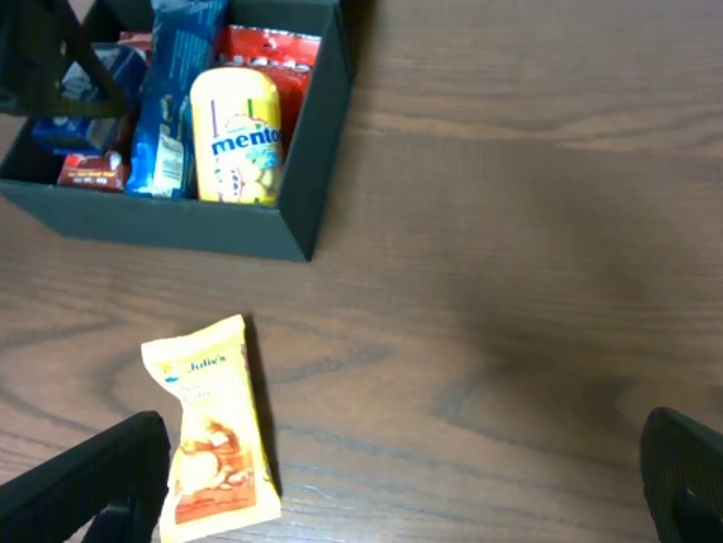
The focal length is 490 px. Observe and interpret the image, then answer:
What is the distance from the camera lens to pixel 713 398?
0.950 ft

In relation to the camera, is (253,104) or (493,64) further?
(493,64)

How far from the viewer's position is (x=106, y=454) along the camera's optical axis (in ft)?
0.273

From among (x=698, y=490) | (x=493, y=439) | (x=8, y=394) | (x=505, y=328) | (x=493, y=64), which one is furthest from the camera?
(x=493, y=64)

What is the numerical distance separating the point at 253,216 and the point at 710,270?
0.311m

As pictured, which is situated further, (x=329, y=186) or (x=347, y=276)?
(x=329, y=186)

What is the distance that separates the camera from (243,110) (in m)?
0.310

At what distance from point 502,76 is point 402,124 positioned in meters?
0.099

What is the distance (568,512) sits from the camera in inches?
10.90

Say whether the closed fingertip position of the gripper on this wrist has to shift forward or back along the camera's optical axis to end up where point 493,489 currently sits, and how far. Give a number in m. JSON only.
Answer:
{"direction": "forward", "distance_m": 0.192}

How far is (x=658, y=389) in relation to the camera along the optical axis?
296mm

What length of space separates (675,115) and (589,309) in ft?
0.625

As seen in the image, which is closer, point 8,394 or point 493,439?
point 493,439

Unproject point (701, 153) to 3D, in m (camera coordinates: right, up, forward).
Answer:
(0.265, 0.092, 0.359)

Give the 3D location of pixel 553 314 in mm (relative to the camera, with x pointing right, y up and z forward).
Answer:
(132, -29, 325)

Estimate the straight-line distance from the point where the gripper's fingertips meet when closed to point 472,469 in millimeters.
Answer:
225

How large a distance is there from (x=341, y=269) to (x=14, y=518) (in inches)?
11.63

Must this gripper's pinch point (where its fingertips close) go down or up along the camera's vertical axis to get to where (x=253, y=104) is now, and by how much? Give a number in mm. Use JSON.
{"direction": "up", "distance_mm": 139}

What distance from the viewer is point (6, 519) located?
66mm

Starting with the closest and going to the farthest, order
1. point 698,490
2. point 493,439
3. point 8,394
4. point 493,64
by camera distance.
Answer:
point 698,490
point 493,439
point 8,394
point 493,64

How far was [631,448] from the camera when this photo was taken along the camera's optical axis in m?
0.285

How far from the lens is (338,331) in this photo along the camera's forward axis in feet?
1.115

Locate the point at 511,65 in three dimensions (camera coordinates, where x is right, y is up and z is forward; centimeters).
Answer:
(13.2, 18.0, 41.7)

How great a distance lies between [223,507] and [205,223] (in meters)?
0.173

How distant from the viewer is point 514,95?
15.90 inches

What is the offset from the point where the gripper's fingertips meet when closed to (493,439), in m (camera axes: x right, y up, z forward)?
(0.075, -0.070, 0.204)

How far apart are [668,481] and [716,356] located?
0.284 m
